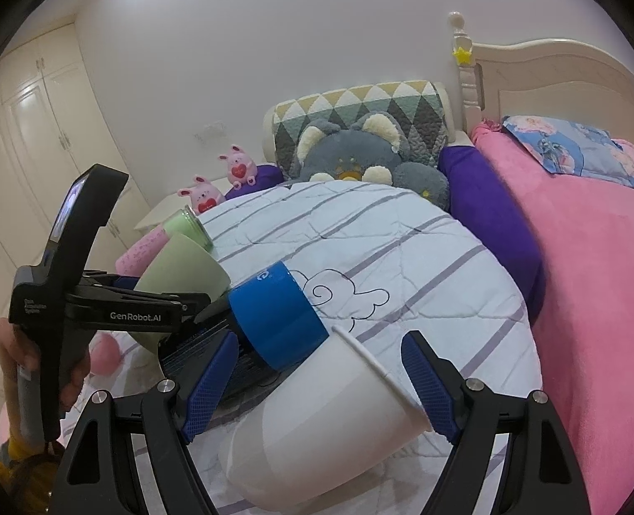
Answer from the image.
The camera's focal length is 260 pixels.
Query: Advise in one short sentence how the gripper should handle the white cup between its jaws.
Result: Close the jaws gently around its sides so the thin wall isn't crushed.
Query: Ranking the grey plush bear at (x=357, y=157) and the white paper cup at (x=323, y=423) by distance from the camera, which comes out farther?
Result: The grey plush bear.
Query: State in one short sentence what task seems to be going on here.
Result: A hand-held gripper seems to be picking up cups and other containers lying on a bed.
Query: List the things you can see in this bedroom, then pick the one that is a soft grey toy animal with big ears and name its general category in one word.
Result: Plush
